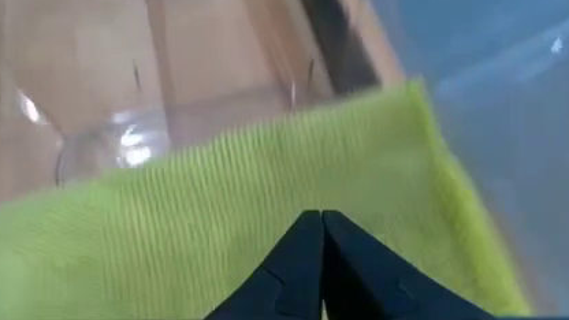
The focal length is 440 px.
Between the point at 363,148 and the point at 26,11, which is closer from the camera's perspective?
the point at 363,148

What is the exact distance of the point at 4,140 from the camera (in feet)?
0.771

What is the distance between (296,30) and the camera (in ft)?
0.915

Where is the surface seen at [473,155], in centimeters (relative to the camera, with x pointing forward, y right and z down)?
(24.5, 10.4, -0.3)

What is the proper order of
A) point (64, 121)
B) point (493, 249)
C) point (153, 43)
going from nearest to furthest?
point (493, 249) → point (64, 121) → point (153, 43)

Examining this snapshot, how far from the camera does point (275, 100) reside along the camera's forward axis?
0.832ft

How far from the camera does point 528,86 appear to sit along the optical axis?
0.271m

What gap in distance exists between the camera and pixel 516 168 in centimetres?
24.3

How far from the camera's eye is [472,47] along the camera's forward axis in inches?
11.18

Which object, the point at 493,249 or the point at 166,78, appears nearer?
the point at 493,249

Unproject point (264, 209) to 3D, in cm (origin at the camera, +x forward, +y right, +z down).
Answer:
(13.8, -0.6, 1.5)

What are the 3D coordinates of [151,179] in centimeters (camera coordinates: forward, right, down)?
(14.0, -4.2, 0.6)

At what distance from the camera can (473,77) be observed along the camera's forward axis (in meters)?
0.272

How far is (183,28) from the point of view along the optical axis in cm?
27.7

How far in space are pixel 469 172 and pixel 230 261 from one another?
0.516 feet

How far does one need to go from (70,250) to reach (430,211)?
0.362 feet

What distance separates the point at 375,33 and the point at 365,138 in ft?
0.524

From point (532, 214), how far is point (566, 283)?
36mm

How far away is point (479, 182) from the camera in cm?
23.7

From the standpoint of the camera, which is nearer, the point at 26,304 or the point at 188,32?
the point at 26,304

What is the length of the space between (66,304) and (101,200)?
0.032 meters

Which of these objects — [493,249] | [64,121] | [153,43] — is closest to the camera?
[493,249]

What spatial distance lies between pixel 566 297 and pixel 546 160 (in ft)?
0.244
